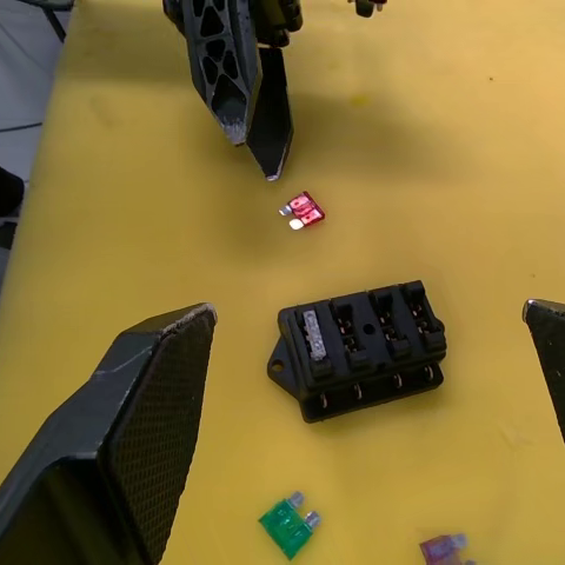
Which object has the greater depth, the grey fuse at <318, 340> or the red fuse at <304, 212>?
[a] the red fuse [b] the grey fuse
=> [a]
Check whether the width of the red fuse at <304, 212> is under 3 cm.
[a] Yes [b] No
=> [a]
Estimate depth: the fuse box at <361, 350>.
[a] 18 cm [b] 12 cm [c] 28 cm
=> [a]
